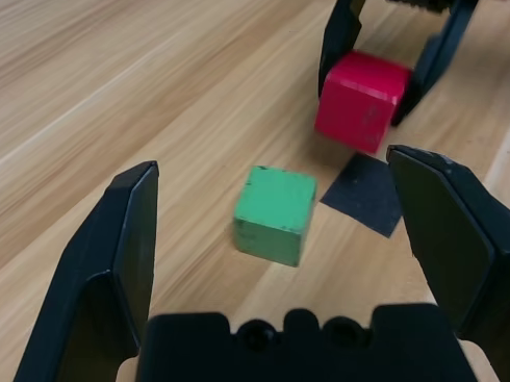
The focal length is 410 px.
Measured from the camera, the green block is 23.1 cm away.
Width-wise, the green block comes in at 4.2 cm.
